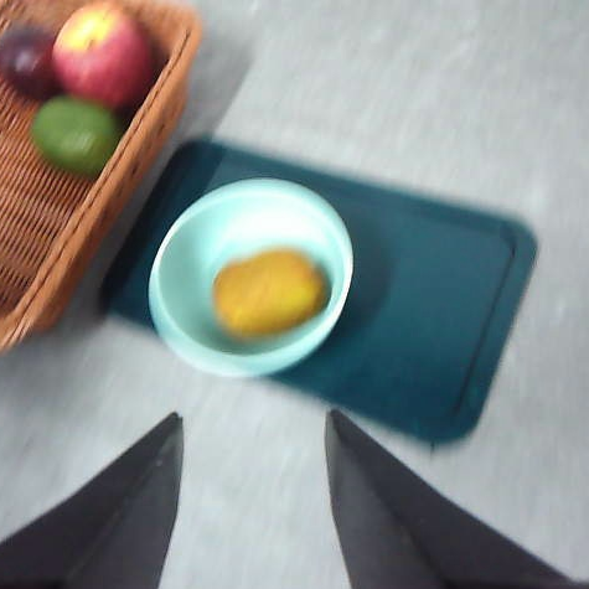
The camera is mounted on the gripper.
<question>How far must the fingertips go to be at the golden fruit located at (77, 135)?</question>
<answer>13.2 inches</answer>
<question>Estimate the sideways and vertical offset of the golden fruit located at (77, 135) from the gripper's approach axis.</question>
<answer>left 4.9 inches, up 1.3 inches</answer>
